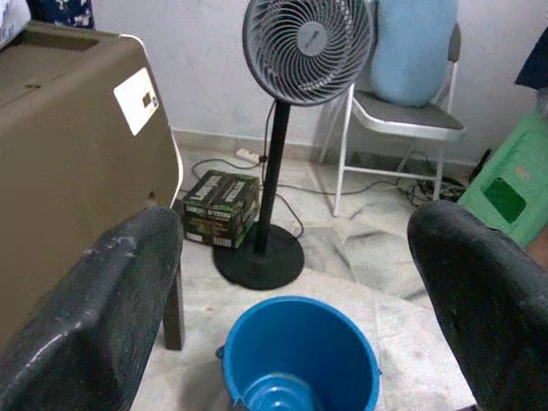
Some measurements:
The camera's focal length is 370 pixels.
When you look at this photo, can you tell me which of the two, pixel (147,102) or pixel (193,395), is positioned farther away from the camera that took it? -> Pixel (193,395).
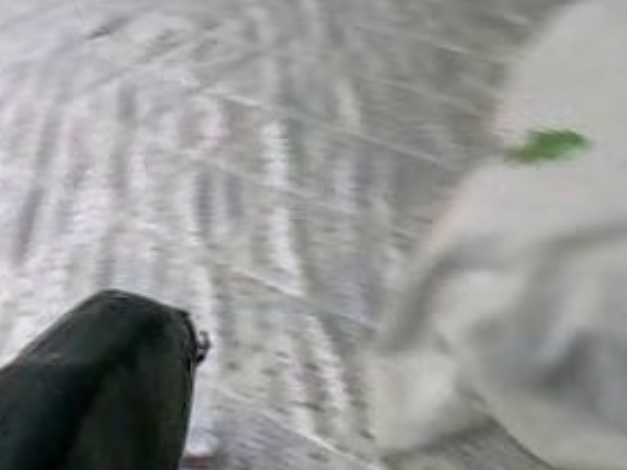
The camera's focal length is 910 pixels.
When you look at this photo, can you tell me which of the two, pixel (12,450) or pixel (193,209), is positioned farther away from the camera that took it? -> Pixel (193,209).
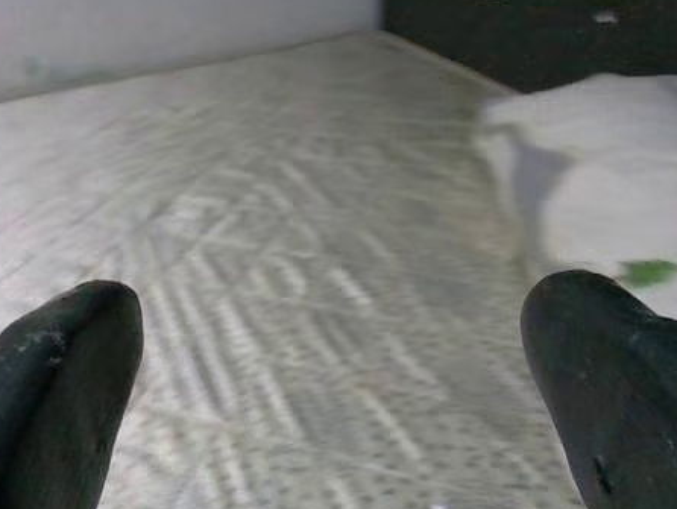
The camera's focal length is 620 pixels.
When you look at this photo, can you tell me which of the two, pixel (46,330) or pixel (516,274), is positioned farther away from the camera that took it? -> Pixel (516,274).
